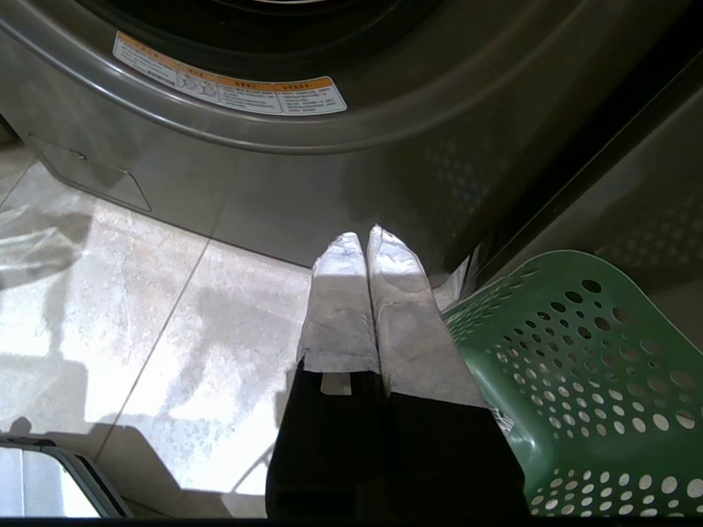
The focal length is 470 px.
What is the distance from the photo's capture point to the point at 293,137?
0.465m

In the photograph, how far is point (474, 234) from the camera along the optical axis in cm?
55.5

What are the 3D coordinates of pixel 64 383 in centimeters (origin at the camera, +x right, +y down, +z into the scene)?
(-40.3, 16.9, 63.9)

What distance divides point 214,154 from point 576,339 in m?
0.457

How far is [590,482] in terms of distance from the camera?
581mm

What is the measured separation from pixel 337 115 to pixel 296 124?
0.142 ft

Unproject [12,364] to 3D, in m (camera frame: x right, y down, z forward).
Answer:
(-0.480, 0.144, 0.640)

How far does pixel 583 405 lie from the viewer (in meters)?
0.601

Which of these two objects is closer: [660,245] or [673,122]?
[673,122]

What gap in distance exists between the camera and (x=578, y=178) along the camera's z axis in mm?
442

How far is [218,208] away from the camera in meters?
0.635

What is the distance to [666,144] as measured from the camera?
0.350m

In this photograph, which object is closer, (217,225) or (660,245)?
(660,245)

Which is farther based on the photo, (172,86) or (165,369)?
(165,369)

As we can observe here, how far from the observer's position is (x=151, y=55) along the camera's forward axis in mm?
447

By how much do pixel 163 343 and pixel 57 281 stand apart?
19.5 centimetres

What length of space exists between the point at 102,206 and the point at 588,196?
27.26 inches

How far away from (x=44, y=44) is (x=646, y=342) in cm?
65.9

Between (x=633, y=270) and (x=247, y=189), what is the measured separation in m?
0.420

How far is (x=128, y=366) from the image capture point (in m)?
0.659

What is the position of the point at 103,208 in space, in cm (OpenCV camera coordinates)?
(-40.3, -8.9, 74.6)

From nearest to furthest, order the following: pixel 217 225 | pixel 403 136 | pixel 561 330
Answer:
pixel 403 136
pixel 561 330
pixel 217 225

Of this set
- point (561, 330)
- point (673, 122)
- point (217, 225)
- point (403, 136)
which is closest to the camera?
point (673, 122)
